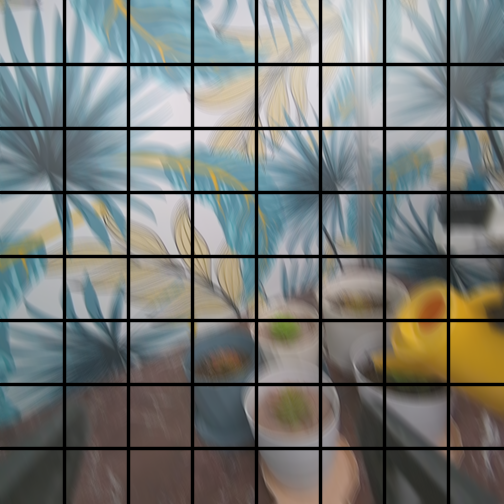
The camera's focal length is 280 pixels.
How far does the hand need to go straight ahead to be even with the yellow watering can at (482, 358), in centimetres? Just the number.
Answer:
14.8
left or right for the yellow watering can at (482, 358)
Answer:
right
